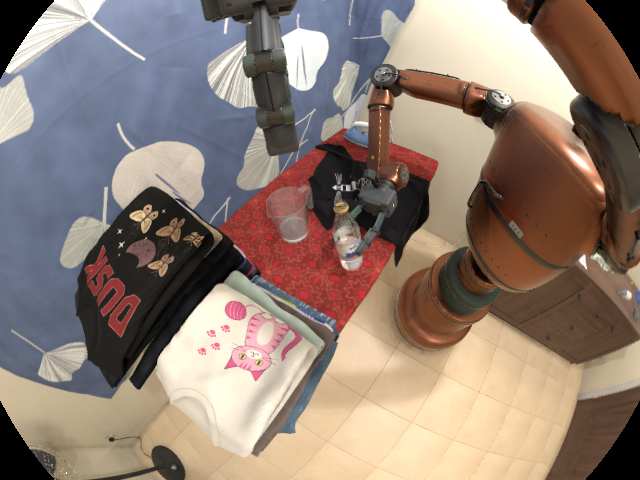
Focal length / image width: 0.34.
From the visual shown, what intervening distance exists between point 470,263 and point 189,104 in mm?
1098

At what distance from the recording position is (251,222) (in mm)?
762

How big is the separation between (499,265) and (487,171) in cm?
25.2

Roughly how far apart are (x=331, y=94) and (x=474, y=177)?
0.947 m

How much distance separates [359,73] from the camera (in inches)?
38.42

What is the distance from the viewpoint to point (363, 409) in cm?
93.3

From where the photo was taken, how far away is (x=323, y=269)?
0.635m

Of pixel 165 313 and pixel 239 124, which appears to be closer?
pixel 165 313

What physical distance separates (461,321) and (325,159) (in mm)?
951

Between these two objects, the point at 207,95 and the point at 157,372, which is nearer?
the point at 157,372

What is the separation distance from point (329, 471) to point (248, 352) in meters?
1.201

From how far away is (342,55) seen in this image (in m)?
0.846

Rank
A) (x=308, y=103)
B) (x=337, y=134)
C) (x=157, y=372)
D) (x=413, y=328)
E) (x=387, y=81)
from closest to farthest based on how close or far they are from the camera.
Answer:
(x=157, y=372) → (x=387, y=81) → (x=308, y=103) → (x=413, y=328) → (x=337, y=134)

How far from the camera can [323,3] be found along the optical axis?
21.33 inches

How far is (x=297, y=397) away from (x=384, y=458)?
1.134 meters

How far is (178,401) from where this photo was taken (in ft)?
0.829

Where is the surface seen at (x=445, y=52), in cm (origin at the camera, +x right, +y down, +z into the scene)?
(59.5, -89.0, 62.0)

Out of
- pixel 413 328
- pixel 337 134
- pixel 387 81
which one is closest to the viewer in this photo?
pixel 387 81

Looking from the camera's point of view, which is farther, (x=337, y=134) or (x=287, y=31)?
(x=337, y=134)

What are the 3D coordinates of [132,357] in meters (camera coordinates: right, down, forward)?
(-0.375, 0.235, 0.268)

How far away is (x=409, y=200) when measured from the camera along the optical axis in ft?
2.509

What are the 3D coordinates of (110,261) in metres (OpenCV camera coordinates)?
(-0.514, 0.053, 0.350)

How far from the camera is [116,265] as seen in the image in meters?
0.339
